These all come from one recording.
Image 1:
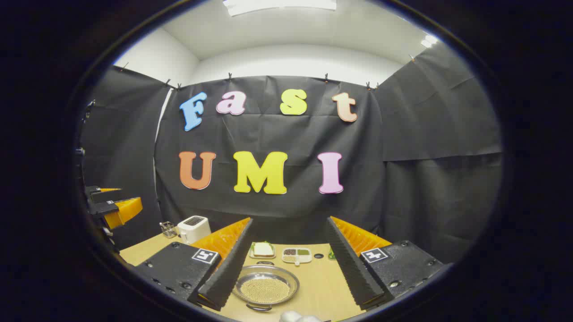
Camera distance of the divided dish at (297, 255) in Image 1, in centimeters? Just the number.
63.9

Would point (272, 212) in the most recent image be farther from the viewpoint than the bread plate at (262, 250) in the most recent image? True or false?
true

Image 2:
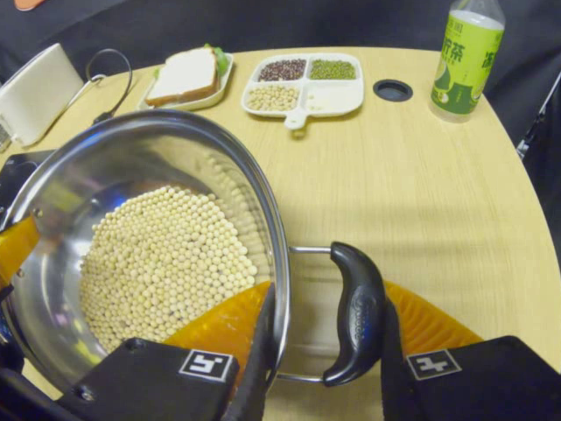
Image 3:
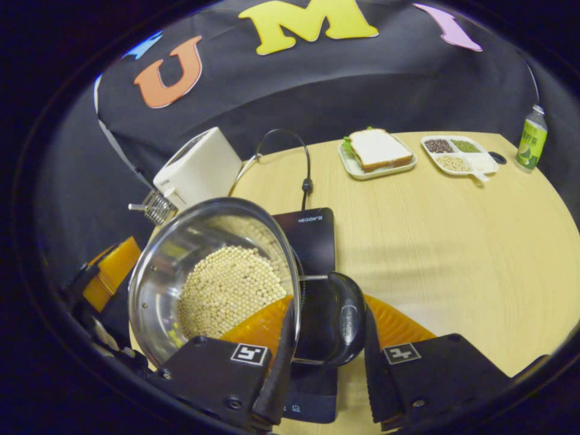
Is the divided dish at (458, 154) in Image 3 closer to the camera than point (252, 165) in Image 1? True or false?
true

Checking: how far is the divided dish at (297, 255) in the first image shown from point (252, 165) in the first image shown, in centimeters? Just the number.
68.9

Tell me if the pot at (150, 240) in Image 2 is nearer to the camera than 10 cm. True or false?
false

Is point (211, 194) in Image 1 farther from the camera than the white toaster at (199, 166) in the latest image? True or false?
true

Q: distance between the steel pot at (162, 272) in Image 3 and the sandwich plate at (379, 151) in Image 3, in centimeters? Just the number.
45.4

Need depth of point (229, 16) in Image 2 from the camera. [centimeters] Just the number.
46.4

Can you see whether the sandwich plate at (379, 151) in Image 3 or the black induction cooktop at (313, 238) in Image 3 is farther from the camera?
sandwich plate

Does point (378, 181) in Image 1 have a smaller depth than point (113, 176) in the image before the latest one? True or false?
false

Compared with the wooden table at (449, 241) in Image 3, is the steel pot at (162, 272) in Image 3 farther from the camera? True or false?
true

